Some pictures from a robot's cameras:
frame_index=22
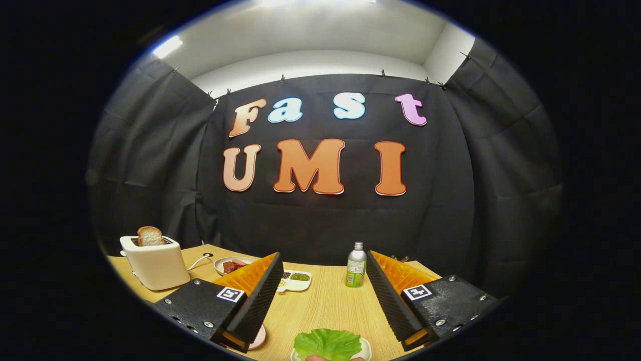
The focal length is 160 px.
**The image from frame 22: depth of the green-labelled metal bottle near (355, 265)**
0.423 metres

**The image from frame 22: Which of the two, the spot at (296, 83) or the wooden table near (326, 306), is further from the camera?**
the spot at (296, 83)

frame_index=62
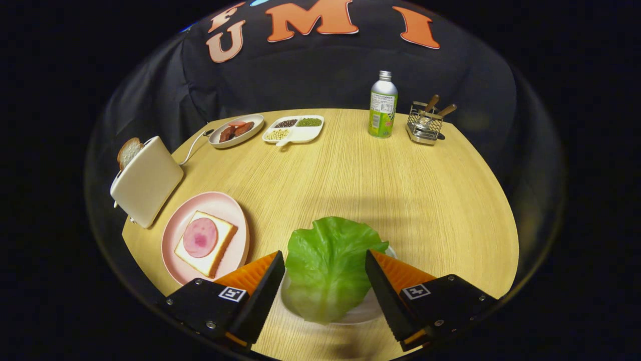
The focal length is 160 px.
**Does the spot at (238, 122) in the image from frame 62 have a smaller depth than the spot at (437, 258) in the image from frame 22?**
yes

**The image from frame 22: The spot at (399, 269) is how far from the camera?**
0.096 metres

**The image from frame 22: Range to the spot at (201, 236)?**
0.920 metres

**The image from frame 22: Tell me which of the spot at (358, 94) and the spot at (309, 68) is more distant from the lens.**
the spot at (309, 68)

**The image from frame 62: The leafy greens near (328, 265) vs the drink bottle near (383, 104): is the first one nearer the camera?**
yes

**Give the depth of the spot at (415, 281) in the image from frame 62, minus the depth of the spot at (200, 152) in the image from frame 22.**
-0.915 metres

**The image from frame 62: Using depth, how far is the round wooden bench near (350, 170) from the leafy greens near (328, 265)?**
0.203 metres

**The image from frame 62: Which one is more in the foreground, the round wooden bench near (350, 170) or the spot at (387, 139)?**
the round wooden bench near (350, 170)

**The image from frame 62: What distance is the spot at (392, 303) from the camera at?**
0.061 metres

